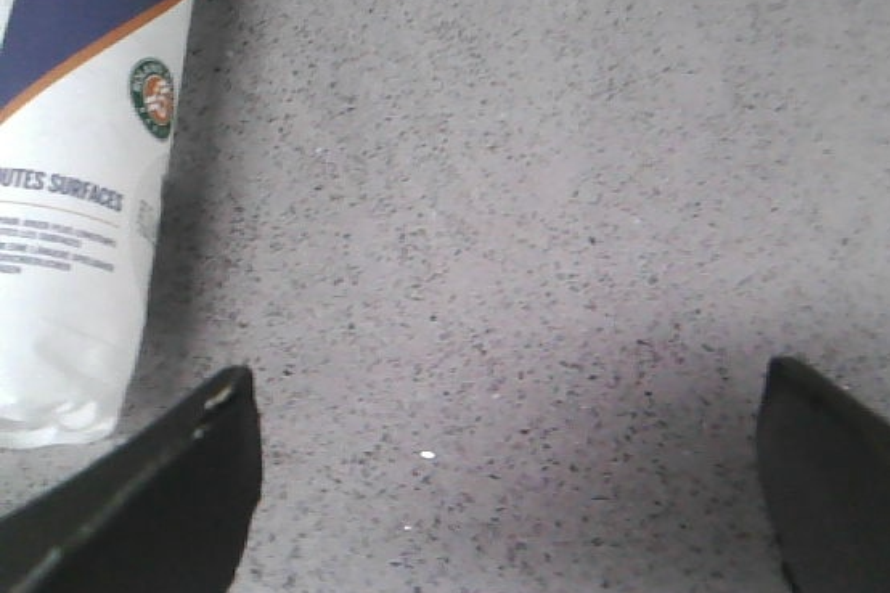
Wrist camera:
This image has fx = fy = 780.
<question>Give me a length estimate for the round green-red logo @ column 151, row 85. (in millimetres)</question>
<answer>approx. 31 mm</answer>
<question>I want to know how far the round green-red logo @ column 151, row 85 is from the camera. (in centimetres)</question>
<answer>approx. 29.5 cm</answer>
